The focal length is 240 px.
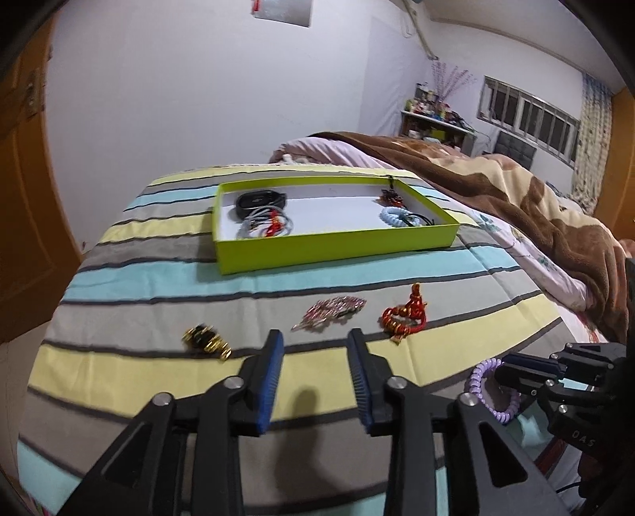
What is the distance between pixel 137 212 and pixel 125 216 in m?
0.024

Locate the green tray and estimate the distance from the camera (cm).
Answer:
[337,248], 22.3 cm

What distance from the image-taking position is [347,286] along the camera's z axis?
0.689 feet

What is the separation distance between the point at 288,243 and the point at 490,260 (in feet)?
0.864

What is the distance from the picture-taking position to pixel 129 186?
2.947 feet

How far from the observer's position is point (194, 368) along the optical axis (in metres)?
0.137

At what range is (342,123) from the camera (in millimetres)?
1590

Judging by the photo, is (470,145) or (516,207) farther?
(470,145)

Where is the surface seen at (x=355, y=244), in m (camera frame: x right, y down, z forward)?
(0.039, -0.026, 0.226)

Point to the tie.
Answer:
(490, 391)

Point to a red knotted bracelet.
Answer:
(405, 314)

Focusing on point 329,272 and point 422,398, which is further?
point 329,272

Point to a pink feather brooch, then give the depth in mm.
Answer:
[330, 312], 183 mm

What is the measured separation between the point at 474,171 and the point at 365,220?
674 millimetres

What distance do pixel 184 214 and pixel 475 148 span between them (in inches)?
108.30

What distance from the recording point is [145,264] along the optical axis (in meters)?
0.203

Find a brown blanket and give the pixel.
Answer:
[536, 206]

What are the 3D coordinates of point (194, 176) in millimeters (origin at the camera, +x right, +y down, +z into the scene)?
(-226, -183, 399)

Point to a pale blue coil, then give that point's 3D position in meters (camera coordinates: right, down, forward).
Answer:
(393, 218), at (0.102, -0.069, 0.295)

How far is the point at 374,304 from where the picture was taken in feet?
0.645

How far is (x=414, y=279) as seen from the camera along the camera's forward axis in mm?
226

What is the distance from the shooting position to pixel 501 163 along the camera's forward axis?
643 mm
